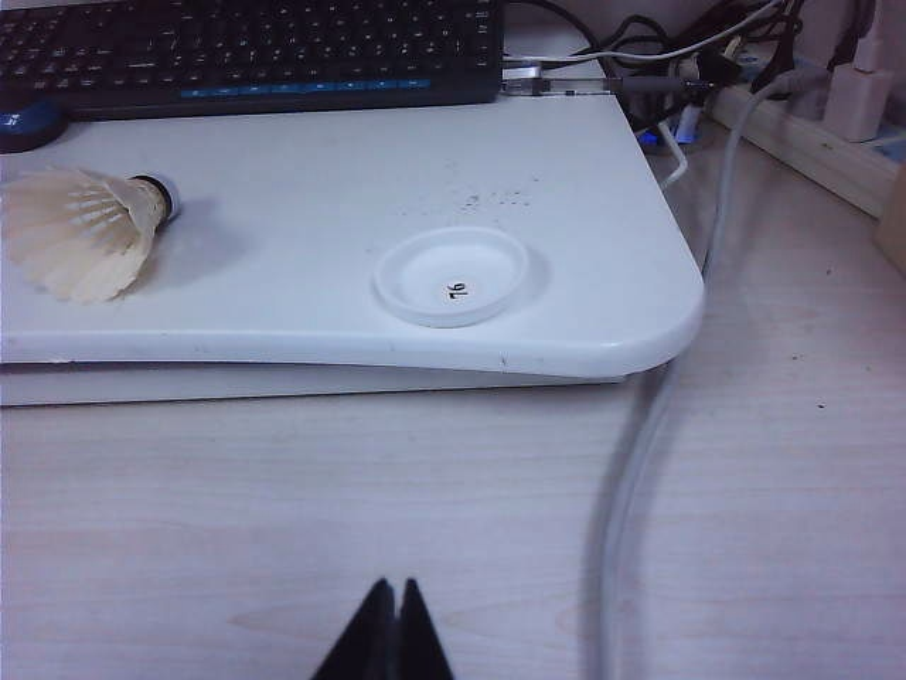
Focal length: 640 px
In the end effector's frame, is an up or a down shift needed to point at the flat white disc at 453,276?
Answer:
You'd move down.
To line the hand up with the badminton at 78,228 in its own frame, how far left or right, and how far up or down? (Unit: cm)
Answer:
The gripper should go 17.0cm left and 3.0cm down.
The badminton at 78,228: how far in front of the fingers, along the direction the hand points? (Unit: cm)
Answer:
Looks like 21.2cm.
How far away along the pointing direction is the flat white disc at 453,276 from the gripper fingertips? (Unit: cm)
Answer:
19.7cm from the fingertips.
